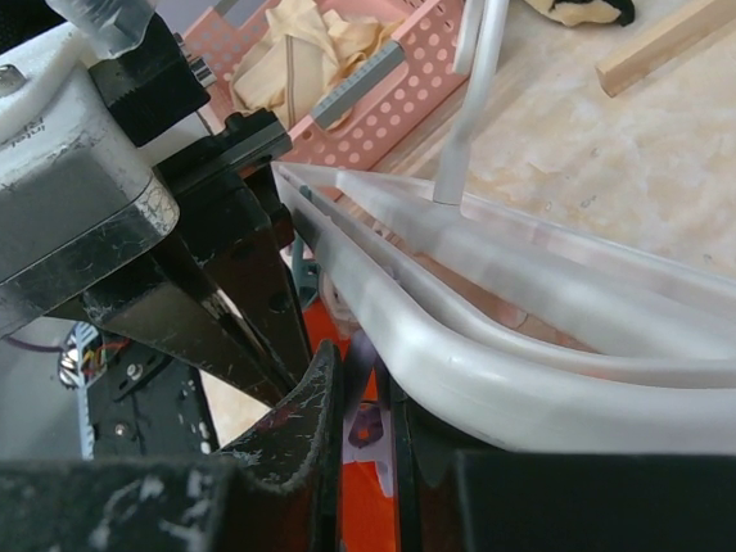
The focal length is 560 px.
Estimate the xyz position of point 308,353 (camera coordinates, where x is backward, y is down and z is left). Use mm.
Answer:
(-197, 27, 21)

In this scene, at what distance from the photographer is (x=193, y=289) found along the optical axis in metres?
0.156

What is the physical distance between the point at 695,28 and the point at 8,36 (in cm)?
37.4

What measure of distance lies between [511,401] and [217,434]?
378mm

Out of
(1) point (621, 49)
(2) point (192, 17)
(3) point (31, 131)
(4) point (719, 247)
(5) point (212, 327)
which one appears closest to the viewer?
(3) point (31, 131)

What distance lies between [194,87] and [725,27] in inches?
14.96

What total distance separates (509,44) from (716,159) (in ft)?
0.663

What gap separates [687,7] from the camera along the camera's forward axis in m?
0.344

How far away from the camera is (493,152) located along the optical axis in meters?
0.404

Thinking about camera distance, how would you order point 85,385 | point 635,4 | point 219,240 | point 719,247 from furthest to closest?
1. point 85,385
2. point 635,4
3. point 719,247
4. point 219,240

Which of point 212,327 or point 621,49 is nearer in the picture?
point 212,327

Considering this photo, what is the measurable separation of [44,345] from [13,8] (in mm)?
545

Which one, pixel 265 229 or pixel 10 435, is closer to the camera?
pixel 265 229

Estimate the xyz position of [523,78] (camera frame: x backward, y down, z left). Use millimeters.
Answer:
(-422, -152, -120)

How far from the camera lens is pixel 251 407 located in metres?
0.420

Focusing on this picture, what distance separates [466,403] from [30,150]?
0.257 ft

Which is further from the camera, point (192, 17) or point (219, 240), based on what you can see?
point (192, 17)

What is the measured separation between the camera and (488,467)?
0.033 metres

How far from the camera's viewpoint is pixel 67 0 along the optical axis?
88 millimetres

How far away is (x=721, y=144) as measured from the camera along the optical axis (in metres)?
0.313

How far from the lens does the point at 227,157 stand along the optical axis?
15.2 cm

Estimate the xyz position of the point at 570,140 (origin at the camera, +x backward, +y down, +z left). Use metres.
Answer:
(-0.372, -0.092, -0.138)

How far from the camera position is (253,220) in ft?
0.479
